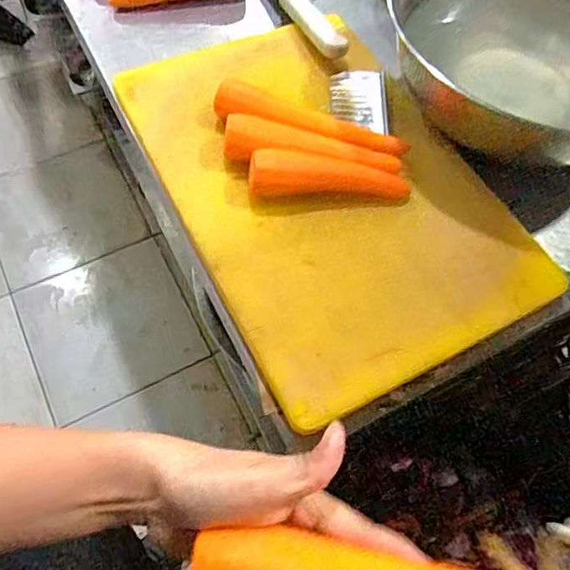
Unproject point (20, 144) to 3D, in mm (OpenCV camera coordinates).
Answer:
(-852, -454, 1674)

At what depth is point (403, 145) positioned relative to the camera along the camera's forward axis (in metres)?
0.549

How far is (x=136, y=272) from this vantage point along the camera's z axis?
4.795 ft

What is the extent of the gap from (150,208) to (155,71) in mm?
859

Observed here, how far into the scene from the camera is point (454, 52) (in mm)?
639

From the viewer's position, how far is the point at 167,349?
1.383 m

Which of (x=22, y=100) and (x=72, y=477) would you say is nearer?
(x=72, y=477)

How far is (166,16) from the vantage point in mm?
696

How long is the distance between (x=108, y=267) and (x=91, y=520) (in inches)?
49.79

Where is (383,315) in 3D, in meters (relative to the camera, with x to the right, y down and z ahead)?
(0.090, 0.027, 0.471)

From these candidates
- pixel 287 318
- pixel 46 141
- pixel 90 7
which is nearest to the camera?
pixel 287 318

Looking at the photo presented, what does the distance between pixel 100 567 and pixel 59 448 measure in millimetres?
211

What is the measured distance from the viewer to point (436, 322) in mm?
473

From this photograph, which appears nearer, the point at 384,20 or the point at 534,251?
the point at 534,251

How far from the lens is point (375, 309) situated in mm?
473

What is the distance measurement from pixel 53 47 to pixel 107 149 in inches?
13.80

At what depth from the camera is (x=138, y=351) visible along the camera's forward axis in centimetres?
139.8

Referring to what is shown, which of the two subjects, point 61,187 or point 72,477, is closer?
point 72,477

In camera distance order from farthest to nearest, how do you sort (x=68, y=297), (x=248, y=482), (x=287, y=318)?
(x=68, y=297), (x=287, y=318), (x=248, y=482)

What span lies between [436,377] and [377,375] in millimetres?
65

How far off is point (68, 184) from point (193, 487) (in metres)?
1.519

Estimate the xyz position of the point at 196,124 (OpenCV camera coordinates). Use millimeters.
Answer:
(-97, -176, 567)

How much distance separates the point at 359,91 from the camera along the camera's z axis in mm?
610
